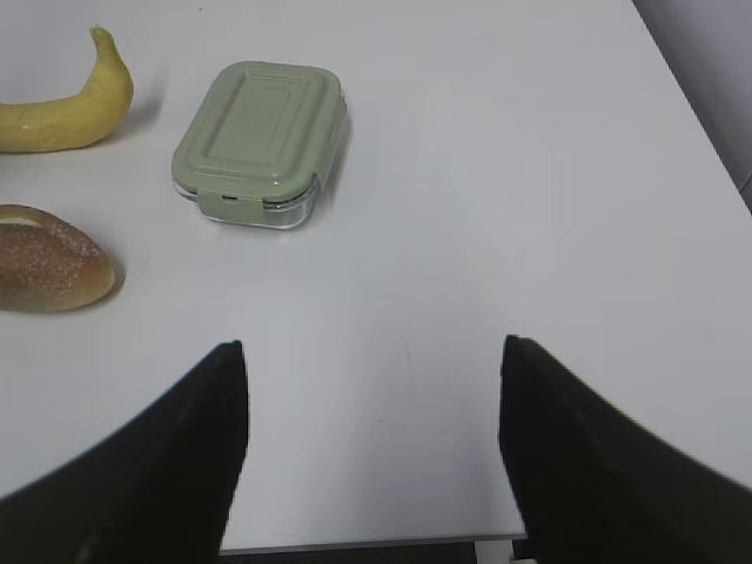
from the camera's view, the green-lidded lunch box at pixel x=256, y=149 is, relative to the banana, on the right.
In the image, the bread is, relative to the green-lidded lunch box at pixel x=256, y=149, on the left.
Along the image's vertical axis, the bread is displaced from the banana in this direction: down.
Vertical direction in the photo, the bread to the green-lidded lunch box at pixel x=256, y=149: up.
